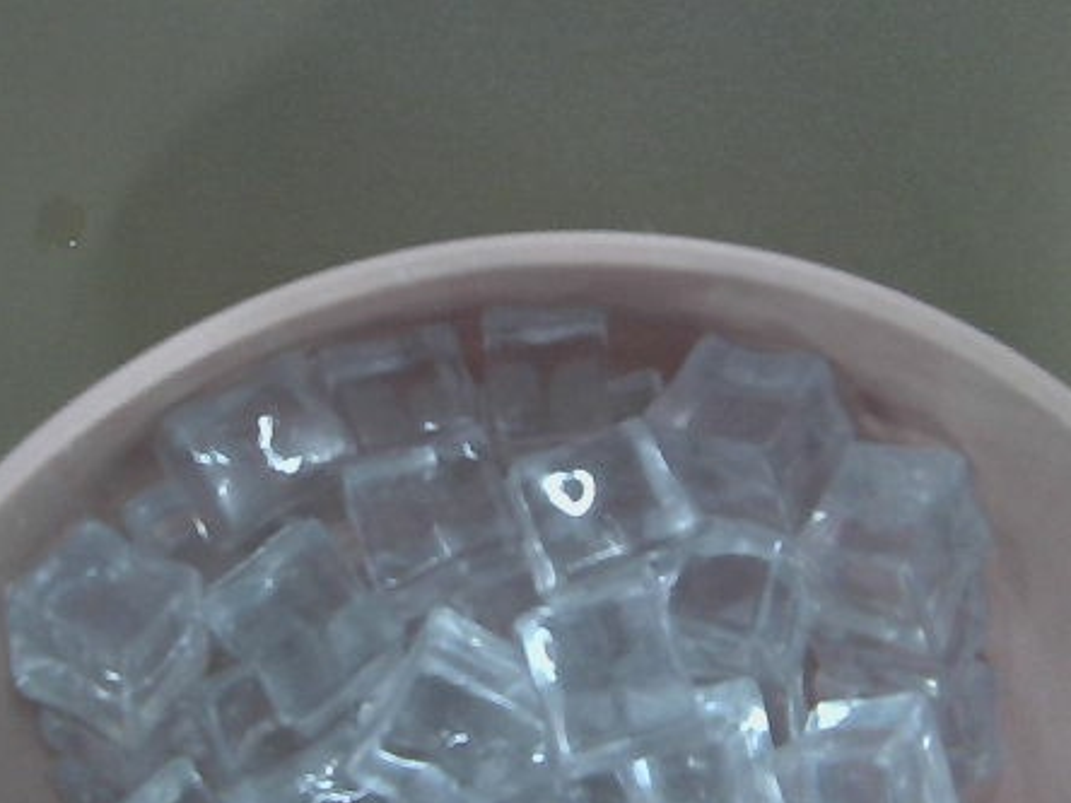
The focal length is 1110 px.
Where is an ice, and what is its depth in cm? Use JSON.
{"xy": [104, 623], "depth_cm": 16.7}
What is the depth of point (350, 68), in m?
0.22
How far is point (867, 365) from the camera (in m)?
0.16
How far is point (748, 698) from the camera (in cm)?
18.3
